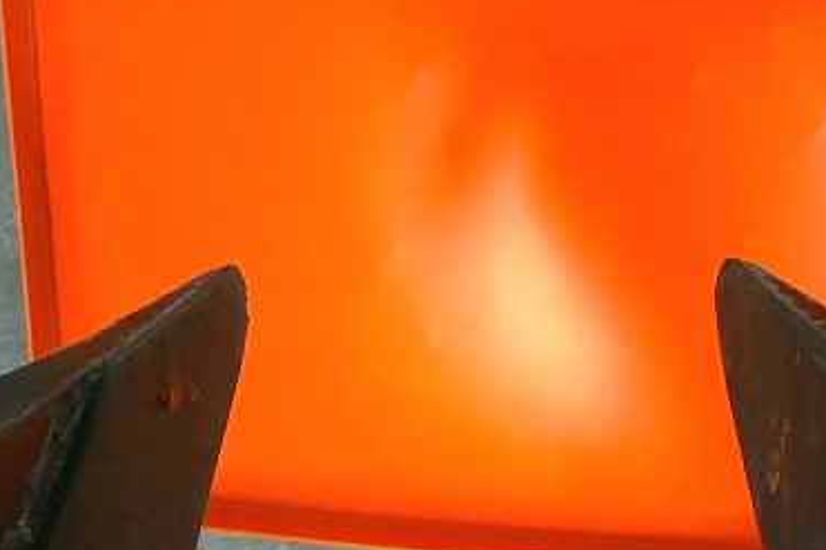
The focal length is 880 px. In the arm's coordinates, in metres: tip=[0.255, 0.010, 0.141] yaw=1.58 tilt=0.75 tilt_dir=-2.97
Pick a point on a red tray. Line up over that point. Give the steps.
Red tray: pixel (479, 156)
Spot straight below the gripper: (546, 174)
Offset right in the image: about -0.021 m
Offset up in the image: about 0.005 m
Image right, in the arm's axes = (cos(yaw), sin(yaw)) = (cos(1.58), sin(1.58)) = (-0.009, 1.000)
Image up, in the arm's axes = (-sin(yaw), cos(yaw)) = (-1.000, -0.009)
Move = offset right * image right + offset up * image up = -0.021 * (-0.009, 1.000) + 0.005 * (-1.000, -0.009) = (-0.005, -0.021) m
Target = tip + move = (0.255, 0.010) + (-0.005, -0.021) = (0.250, -0.011) m
Distance to move = sqrt((-0.005)^2 + (-0.021)^2) = 0.022 m
Lined up before the move (within 0.02 m)? 0.022 >= 0.02, so no
